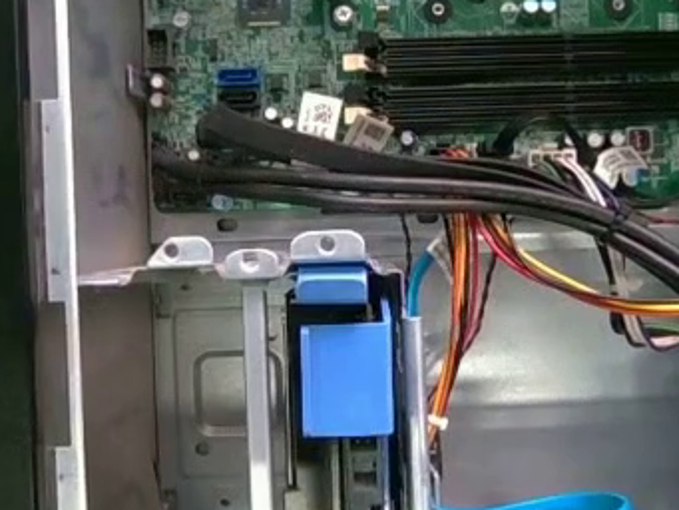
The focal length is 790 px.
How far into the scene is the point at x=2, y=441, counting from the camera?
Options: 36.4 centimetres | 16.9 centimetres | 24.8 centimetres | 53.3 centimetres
16.9 centimetres
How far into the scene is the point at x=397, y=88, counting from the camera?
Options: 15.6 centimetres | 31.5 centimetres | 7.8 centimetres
31.5 centimetres
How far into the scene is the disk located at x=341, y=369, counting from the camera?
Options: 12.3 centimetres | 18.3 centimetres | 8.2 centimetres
18.3 centimetres
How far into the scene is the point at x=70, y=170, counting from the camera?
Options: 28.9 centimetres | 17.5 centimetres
17.5 centimetres
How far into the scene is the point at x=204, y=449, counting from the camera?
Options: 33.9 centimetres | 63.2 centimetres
33.9 centimetres
